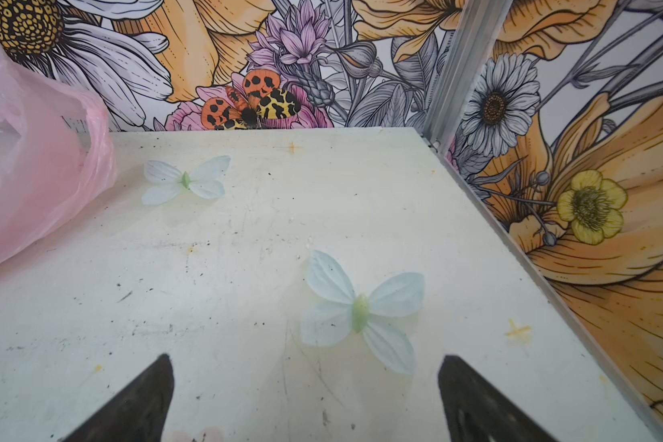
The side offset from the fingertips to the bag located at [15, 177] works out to 213 mm left.
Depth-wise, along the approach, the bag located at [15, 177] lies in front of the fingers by 133 mm.
